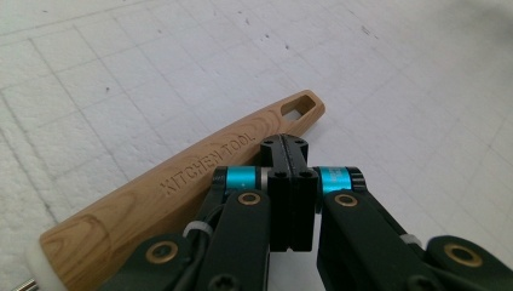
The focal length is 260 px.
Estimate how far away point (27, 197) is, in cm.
9.0
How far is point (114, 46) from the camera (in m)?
0.132
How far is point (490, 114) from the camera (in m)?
0.184
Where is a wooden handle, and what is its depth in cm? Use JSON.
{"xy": [148, 209], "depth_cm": 7.6}
